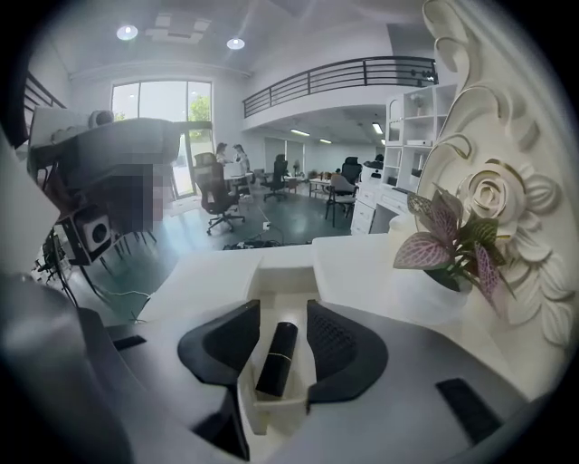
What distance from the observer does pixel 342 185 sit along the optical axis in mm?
2172

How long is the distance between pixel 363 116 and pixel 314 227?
10.603 feet

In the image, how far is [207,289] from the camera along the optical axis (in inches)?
8.49

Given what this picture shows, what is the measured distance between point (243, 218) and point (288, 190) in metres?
2.473

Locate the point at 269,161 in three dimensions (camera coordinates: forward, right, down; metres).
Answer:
(4.942, -0.763, -2.740)

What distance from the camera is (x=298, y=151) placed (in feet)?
15.348

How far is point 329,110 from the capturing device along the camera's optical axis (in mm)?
2640

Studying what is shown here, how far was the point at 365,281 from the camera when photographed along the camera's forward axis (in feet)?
0.383

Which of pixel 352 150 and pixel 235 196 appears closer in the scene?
pixel 235 196

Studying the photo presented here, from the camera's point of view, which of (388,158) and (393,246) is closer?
(393,246)

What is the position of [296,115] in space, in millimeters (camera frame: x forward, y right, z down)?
(3146, 206, -3258)

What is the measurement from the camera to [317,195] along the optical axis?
375.0cm

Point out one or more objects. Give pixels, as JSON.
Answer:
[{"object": "small potted plant", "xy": [451, 240]}, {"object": "black lipstick tube", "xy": [277, 358]}]

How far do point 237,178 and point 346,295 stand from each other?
8.258 ft

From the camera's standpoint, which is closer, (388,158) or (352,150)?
(388,158)

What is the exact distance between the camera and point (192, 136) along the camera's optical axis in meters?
3.384

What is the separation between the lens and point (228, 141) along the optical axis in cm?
413.6

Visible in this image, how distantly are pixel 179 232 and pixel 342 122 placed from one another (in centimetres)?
488.5
